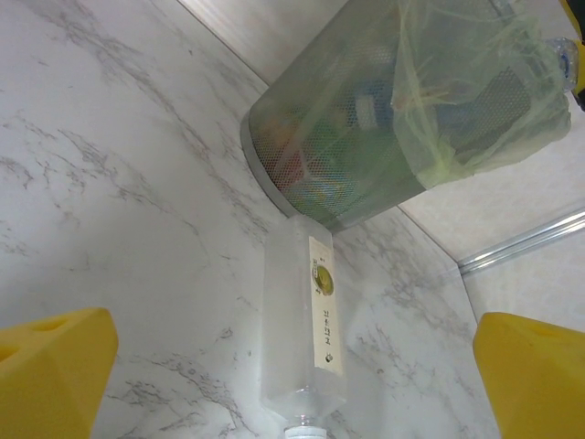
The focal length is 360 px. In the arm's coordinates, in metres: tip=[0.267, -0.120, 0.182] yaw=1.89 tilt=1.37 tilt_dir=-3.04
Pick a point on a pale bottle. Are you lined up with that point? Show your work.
Pale bottle: at (304, 329)
Where the gripper would land if it went straight down: (52, 433)
Gap right in the image: about 0.132 m
Gap up in the image: about 0.087 m
Image right, in the arm's axes = (cos(yaw), sin(yaw)) = (cos(1.89), sin(1.89)) = (-0.314, 0.949)
Image up, in the arm's axes = (-sin(yaw), cos(yaw)) = (-0.949, -0.314)
Move = gap right * image right + gap up * image up = 0.132 * (-0.314, 0.949) + 0.087 * (-0.949, -0.314) = (-0.124, 0.098) m
New position = tip + move = (0.267, -0.120) + (-0.124, 0.098) = (0.143, -0.022) m
Length of the move = sqrt((-0.124)^2 + 0.098^2) = 0.158 m
Lined up (within 0.02 m)? 0.158 >= 0.02, so no
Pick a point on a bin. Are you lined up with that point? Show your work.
Bin: at (366, 119)
Where the gripper would land if it went straight down: (52, 433)
Gap right in the image: about 0.113 m
Gap up in the image: about 0.263 m
Image right, in the arm's axes = (cos(yaw), sin(yaw)) = (cos(1.89), sin(1.89)) = (-0.314, 0.949)
Image up, in the arm's axes = (-sin(yaw), cos(yaw)) = (-0.949, -0.314)
Move = gap right * image right + gap up * image up = 0.113 * (-0.314, 0.949) + 0.263 * (-0.949, -0.314) = (-0.285, 0.025) m
New position = tip + move = (0.267, -0.120) + (-0.285, 0.025) = (-0.018, -0.095) m
Length of the move = sqrt((-0.285)^2 + 0.025^2) = 0.286 m
Lined up (within 0.02 m)? 0.286 >= 0.02, so no
